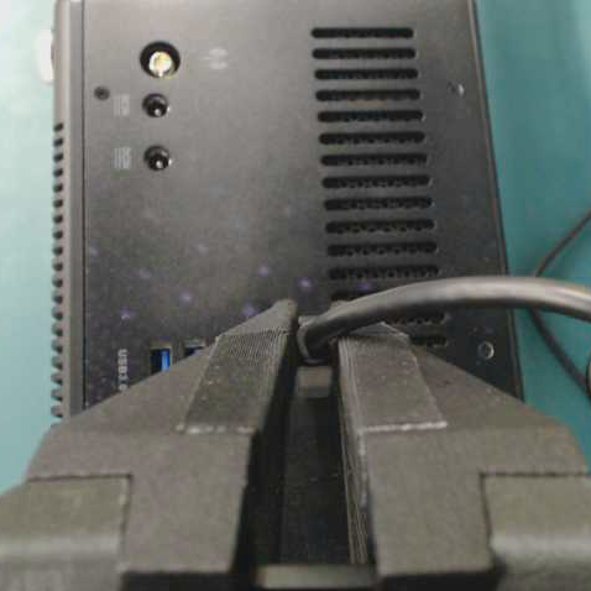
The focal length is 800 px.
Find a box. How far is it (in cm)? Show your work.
Location: (277, 186)
Opposite edges: (55, 206), (498, 206)
Apparent span = 498 - 55 = 443 px
Real span ~ 12.0 cm
Distance from the camera = focal length * real span / apparent span = 800 * 12.0 / 443 = 21.7 cm
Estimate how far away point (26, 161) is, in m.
0.391
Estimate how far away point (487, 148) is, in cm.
22.6
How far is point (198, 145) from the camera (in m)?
0.215
